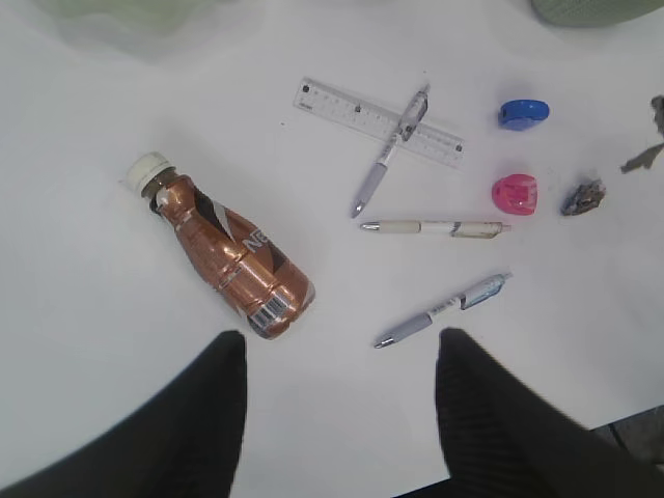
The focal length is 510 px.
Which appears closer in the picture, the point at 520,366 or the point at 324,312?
the point at 324,312

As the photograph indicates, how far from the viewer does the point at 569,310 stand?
0.49 m

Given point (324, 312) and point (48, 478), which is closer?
point (48, 478)

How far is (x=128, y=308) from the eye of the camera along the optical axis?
399 millimetres

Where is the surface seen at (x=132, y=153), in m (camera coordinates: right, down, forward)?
(-0.162, -0.064, 0.413)

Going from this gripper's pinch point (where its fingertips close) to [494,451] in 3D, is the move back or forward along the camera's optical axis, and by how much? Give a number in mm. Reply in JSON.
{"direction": "back", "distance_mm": 37}

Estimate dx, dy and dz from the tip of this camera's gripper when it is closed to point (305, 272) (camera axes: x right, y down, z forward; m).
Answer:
(-0.026, 0.003, 0.316)

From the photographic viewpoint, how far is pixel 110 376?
391 millimetres

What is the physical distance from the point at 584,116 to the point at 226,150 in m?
0.36

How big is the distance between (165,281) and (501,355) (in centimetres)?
30.5

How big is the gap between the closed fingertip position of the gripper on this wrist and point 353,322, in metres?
0.32

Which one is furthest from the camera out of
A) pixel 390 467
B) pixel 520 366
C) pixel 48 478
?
pixel 520 366

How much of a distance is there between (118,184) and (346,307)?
8.34 inches

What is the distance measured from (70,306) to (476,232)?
34.6 cm

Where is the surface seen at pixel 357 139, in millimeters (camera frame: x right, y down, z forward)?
(22, -84, 462)

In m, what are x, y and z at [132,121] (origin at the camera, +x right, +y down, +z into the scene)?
(-0.163, -0.089, 0.416)

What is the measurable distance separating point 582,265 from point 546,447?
48.1 centimetres

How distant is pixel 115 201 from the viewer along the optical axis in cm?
40.6

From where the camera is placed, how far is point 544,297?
48.9 cm

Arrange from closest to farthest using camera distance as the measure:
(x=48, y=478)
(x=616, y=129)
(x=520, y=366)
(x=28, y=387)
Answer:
(x=48, y=478)
(x=28, y=387)
(x=520, y=366)
(x=616, y=129)

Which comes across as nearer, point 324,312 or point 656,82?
point 324,312

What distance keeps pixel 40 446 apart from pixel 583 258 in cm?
49.4

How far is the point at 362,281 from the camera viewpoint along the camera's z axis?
17.61 inches

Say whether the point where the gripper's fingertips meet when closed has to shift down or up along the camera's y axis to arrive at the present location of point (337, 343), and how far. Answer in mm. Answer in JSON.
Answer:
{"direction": "down", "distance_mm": 64}

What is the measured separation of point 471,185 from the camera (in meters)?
0.48

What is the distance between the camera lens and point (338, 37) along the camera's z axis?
0.47m

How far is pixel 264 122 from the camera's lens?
0.44 meters
